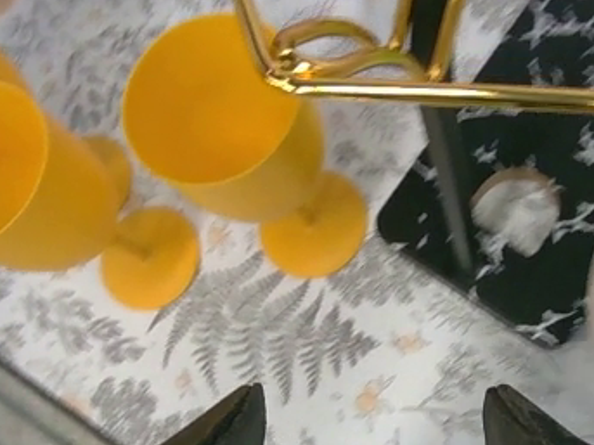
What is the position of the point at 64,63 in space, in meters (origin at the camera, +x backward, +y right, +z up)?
(-0.564, -0.176, 0.120)

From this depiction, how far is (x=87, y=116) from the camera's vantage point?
0.54 metres

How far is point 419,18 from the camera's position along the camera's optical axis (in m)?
0.18

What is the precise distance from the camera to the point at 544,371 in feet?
1.25

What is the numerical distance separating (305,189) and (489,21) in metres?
0.21

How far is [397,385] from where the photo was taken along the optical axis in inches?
15.91

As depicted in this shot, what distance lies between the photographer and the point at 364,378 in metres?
0.41

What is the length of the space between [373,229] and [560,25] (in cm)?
17.5

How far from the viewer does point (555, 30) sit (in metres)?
0.43

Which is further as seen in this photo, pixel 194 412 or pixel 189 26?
pixel 194 412

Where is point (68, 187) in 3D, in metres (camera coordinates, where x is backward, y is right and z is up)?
(-0.339, -0.107, 0.015)

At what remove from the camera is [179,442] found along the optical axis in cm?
10.6

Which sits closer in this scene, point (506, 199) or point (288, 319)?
point (506, 199)

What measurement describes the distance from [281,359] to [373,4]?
25.7cm

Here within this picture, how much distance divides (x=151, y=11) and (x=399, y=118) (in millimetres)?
219

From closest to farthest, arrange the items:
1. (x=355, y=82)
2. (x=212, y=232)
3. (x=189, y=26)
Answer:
1. (x=355, y=82)
2. (x=189, y=26)
3. (x=212, y=232)

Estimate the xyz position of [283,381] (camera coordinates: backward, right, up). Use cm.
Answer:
(-42.8, -0.9, -10.2)

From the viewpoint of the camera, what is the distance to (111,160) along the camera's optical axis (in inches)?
20.36

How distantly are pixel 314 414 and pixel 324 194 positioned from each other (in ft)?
0.47

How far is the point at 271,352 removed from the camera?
0.44 m

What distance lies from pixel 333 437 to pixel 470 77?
251 mm

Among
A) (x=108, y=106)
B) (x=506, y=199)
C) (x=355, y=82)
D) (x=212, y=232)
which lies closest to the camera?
(x=355, y=82)

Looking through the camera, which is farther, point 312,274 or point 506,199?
point 312,274
